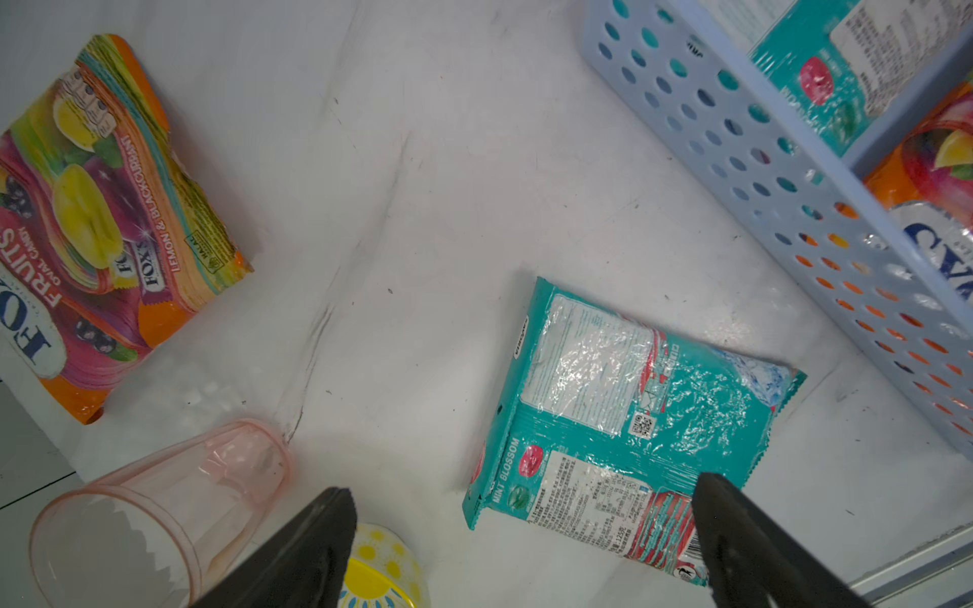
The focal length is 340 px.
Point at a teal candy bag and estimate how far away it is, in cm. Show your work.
Pixel: (630, 408)
Opposite edges: (593, 545), (668, 335)
Span in the image = √((668 - 593)² + (545 - 335)²) = 223 px
Real span ≈ 12.4 cm
Depth = focal length · real span / span in the image = 340 · 12.4 / 223 = 18.9 cm
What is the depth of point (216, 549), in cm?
15.6
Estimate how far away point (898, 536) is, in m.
0.210
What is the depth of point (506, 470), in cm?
19.6
